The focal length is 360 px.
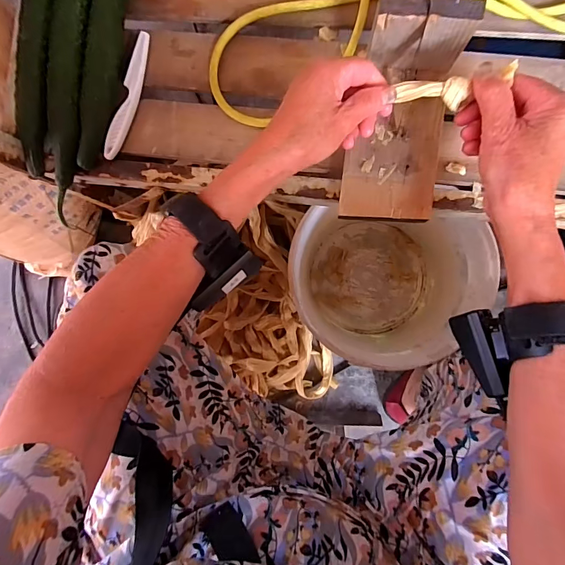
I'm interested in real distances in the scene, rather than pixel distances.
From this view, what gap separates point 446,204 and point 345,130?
0.150 meters

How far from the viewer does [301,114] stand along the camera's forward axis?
25.0 centimetres

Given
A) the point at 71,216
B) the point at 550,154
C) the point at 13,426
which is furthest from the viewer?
the point at 71,216

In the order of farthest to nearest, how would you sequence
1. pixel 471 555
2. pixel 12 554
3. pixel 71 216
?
1. pixel 71 216
2. pixel 471 555
3. pixel 12 554

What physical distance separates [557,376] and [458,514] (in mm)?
154

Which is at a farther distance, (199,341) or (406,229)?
(406,229)

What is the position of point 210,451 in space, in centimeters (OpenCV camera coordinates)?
(-7.2, 16.9, 36.0)

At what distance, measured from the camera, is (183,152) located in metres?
0.379

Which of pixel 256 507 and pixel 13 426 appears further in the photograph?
pixel 256 507

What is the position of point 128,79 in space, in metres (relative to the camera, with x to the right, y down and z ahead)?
(-0.162, -0.213, 0.379)

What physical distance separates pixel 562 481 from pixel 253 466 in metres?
0.269

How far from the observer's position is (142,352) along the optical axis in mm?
255

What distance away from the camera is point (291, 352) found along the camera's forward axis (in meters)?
0.659

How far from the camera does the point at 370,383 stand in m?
0.706

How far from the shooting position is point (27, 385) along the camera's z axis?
0.732ft

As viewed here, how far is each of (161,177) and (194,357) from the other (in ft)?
0.627

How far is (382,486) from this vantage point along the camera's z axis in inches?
13.92

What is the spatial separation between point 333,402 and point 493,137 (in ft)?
1.868

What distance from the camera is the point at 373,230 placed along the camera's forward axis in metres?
0.695

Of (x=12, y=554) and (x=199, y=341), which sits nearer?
(x=12, y=554)

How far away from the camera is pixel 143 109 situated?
0.386 metres

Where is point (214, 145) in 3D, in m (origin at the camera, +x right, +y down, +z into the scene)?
(-0.071, -0.142, 0.374)

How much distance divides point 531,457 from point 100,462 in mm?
286
